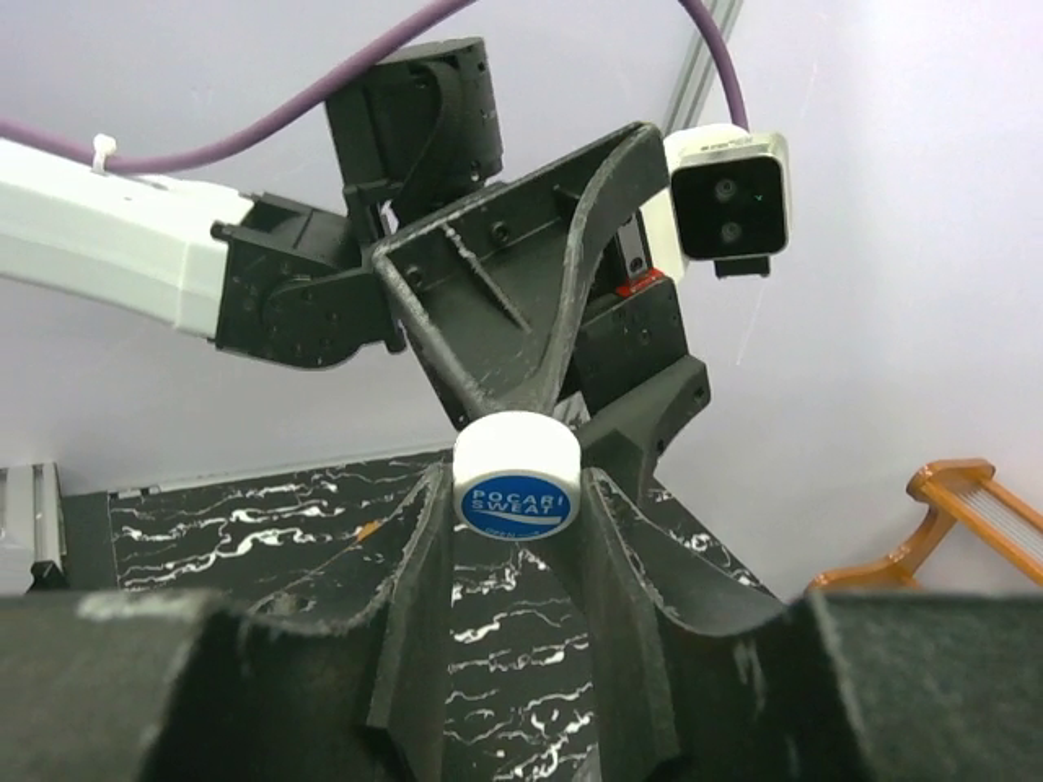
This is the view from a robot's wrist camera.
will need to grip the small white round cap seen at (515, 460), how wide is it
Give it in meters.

0.027 meters.

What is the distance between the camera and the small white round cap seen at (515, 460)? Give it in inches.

5.2 inches.

